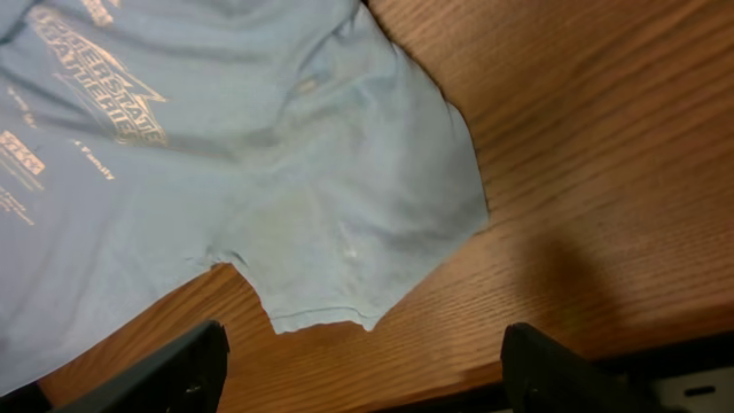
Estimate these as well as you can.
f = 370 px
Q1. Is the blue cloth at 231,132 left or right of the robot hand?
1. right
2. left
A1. 2.

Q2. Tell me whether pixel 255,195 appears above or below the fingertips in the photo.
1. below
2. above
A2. 2.

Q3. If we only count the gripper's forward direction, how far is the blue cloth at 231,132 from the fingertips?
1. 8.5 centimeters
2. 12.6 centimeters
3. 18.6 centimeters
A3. 3.

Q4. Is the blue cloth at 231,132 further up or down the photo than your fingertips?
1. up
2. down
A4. 1.

